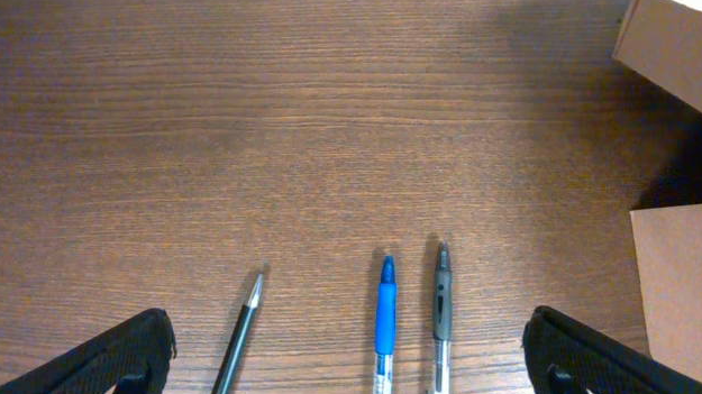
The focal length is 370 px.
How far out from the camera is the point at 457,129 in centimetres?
23.6

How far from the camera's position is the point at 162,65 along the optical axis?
0.249 meters

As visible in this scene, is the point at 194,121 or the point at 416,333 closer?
the point at 416,333

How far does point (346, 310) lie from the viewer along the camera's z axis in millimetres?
225

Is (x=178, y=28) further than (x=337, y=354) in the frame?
Yes

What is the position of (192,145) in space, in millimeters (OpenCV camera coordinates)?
(-104, -34, 241)

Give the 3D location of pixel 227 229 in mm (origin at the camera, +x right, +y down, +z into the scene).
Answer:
(-79, 21, 233)

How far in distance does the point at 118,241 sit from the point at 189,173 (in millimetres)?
63

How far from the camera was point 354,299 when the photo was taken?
225mm

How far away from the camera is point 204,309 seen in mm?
228

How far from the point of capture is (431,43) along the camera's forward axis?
0.244 m

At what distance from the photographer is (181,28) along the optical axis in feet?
0.826

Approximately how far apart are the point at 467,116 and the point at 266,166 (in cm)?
13.5

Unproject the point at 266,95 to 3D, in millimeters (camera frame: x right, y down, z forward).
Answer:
(-56, -67, 244)

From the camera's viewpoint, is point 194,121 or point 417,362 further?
point 194,121

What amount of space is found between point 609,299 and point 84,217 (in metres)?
0.337

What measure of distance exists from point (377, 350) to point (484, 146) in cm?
14.3

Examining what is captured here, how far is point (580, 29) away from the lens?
242 mm

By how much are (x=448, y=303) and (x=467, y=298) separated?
0.016 meters

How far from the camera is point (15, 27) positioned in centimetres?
25.6

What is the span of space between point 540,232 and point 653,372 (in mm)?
180
